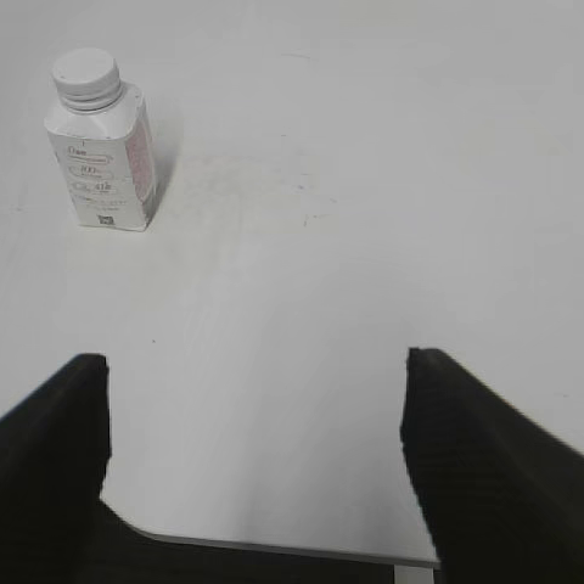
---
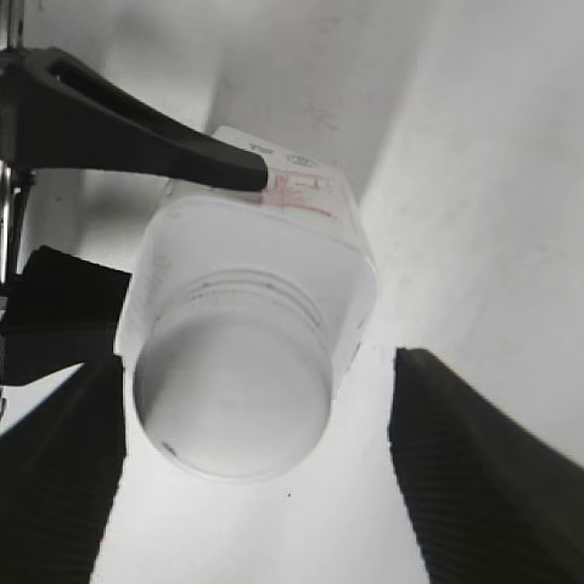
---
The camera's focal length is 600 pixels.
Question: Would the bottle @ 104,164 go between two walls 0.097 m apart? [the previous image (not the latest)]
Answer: Yes.

